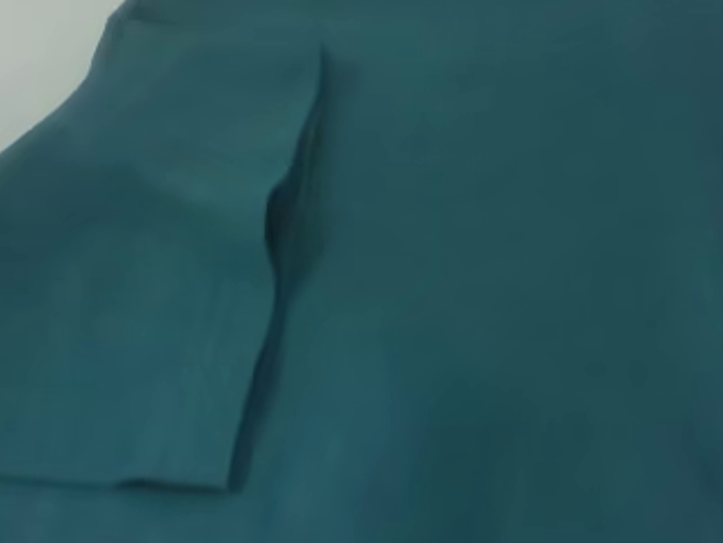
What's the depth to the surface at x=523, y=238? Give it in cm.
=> The camera is 41.6 centimetres from the surface at x=523, y=238.
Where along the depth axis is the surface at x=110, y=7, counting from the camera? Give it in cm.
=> It's about 53.2 centimetres away.
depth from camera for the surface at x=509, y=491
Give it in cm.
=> 35.7 centimetres, roughly.
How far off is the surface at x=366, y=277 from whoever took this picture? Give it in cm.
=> Somewhere near 41.5 centimetres.
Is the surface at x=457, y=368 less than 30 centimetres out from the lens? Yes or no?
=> No
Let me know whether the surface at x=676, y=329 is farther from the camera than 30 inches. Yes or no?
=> No
